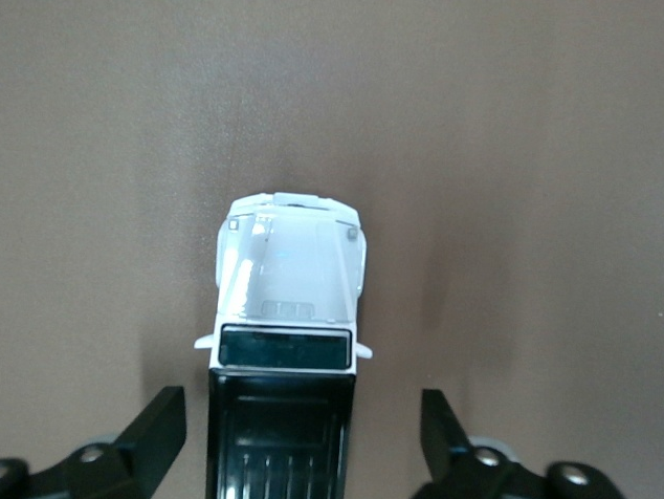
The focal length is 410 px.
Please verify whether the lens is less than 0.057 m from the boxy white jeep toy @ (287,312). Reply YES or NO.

NO

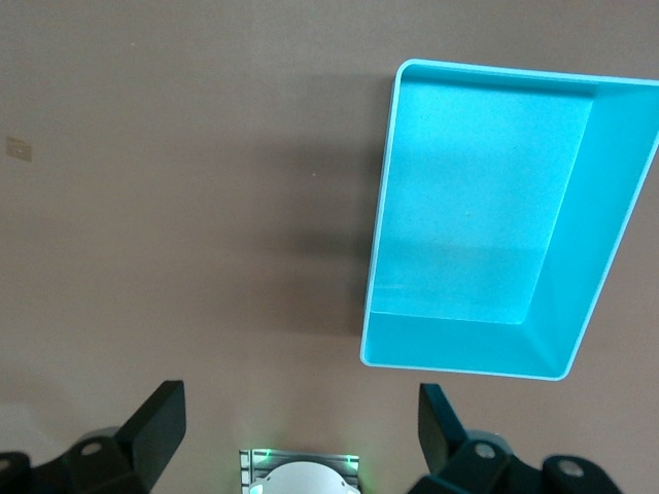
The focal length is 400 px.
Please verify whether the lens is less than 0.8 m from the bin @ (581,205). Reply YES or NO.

YES

